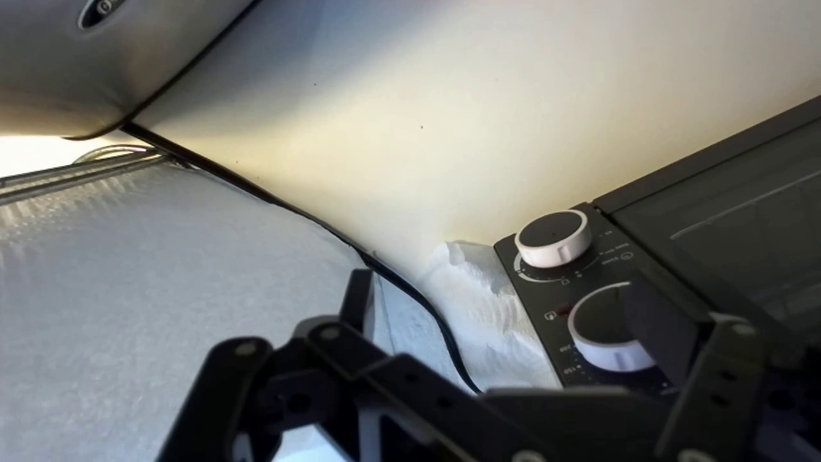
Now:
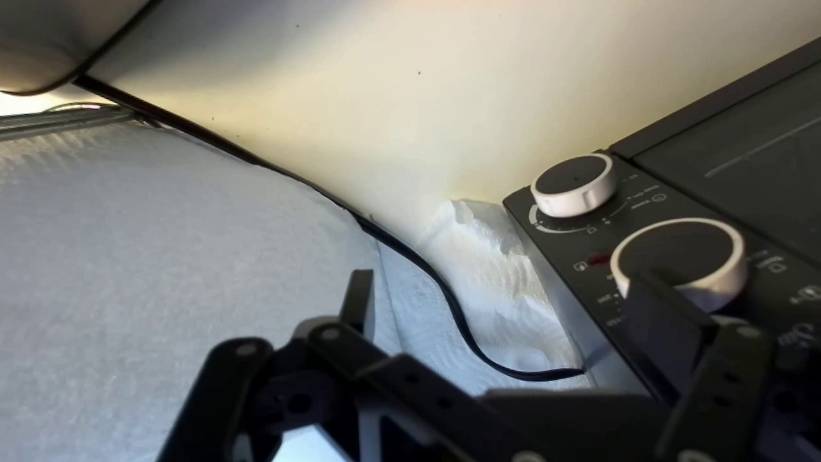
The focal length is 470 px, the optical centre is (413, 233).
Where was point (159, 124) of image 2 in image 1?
[189, 165]
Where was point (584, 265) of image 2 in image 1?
[553, 315]
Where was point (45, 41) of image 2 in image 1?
[99, 101]
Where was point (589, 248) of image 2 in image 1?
[561, 298]
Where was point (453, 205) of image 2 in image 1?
[448, 247]
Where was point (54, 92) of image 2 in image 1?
[103, 137]
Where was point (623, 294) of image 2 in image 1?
[578, 348]
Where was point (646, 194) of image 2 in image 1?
[616, 251]
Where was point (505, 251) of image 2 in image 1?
[496, 291]
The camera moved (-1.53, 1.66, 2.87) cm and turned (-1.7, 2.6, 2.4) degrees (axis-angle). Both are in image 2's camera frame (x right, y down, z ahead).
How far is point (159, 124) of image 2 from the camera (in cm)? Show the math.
Match in image 1: (189, 165)
Lens distortion: small
Corrected for the turn = (189, 165) rotated by (1.7, -2.6, -2.4) degrees = (158, 159)
Shift in y = 159 - 124 = 35 px
Pixels from centre = 159 - 233 = -74 px
Depth = (focal length * move down - pixels from centre * move ahead) / shift = (470 * 1.66 - (-74) * 2.87) / 35 = (780.2 - (-212.38)) / 35 = 992.58 / 35 = 28.4 cm
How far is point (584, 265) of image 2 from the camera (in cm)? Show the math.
Match in image 1: (553, 315)
Lens distortion: small
Corrected for the turn = (553, 315) rotated by (1.7, -2.6, -2.4) degrees = (532, 294)
Shift in x = 532 - 584 = -52 px
Pixels from centre = 532 - 413 = 119 px
Depth = (focal length * move right - pixels from centre * move ahead) / shift = (470 * (-1.53) - 119 * 2.87) / (-52) = (-719.1 - 341.53) / (-52) = -1060.63 / (-52) = 20.4 cm
